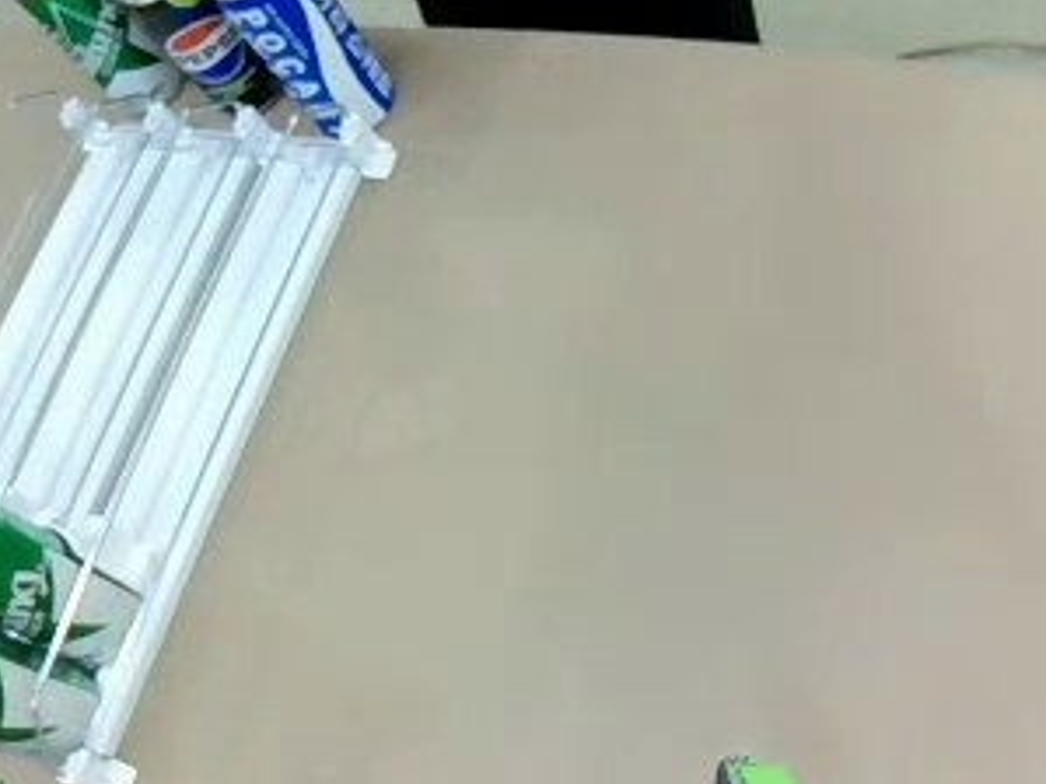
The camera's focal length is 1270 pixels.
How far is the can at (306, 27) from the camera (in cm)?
68.4
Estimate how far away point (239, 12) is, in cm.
63.7
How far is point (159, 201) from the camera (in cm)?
76.1
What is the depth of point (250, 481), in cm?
65.0
